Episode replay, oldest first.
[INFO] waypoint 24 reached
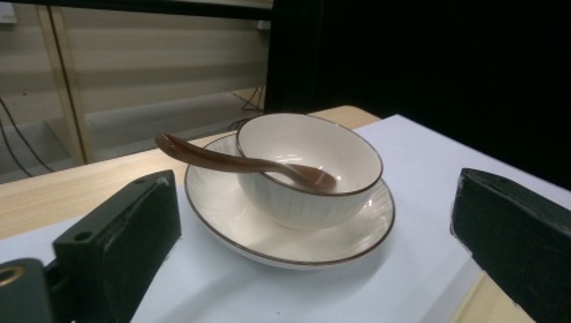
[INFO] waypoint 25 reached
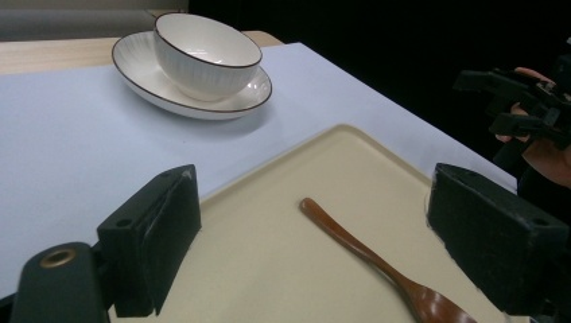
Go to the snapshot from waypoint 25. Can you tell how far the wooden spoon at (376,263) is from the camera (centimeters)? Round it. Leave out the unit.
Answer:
25
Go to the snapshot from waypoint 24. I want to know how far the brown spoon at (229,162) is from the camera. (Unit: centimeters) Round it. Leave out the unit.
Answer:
15
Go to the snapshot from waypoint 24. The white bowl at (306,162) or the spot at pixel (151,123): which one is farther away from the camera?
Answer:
spot at pixel (151,123)
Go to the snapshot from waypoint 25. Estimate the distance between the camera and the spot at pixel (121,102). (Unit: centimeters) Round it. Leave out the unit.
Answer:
30
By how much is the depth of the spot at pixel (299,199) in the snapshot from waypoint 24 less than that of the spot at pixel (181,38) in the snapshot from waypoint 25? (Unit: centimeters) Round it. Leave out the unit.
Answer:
15
